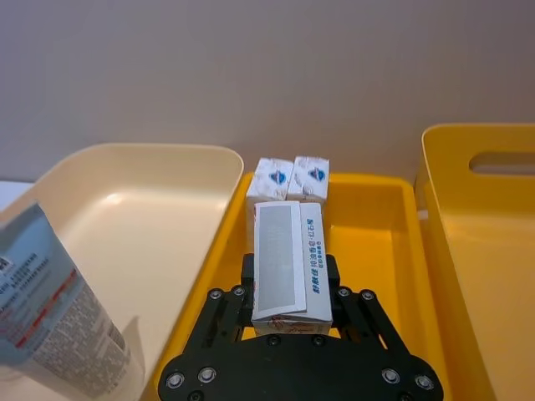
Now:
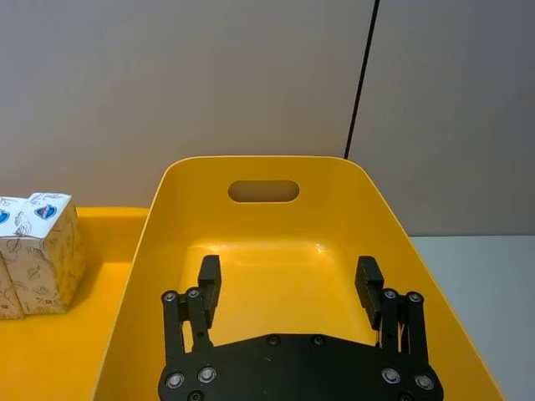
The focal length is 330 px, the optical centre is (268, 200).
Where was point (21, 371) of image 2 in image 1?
hidden
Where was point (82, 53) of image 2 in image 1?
[357, 20]
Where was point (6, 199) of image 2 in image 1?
[276, 160]
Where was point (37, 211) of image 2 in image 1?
[310, 173]
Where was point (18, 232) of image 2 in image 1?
[305, 191]
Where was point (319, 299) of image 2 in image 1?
out of view
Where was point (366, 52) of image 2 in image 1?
out of view
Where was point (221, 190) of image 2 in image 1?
[462, 160]
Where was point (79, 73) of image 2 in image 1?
[349, 41]
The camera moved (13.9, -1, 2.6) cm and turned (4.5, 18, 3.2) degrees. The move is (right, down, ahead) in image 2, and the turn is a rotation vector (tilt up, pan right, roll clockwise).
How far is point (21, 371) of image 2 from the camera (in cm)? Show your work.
Same point in image 1: hidden, so can't triangulate
Depth by eye ≈ 27.1 cm
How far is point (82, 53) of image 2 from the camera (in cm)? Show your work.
Same point in image 1: (357, 20)
Lens distortion: small
Without the rotation = (357, 20) rotated by (-4.5, -18, -3.2) degrees = (241, 55)
Disparity in x = 241 - 82 = 159 px
Pixels from centre = 241 - 268 = -27 px
Depth = (focal length × move right - pixels from centre × move ahead) / disparity = (330 × 13.9 - (-27) × 2.6) / 159 = (4587 - (-70.2)) / 159 = 4657.2 / 159 = 29.3 cm
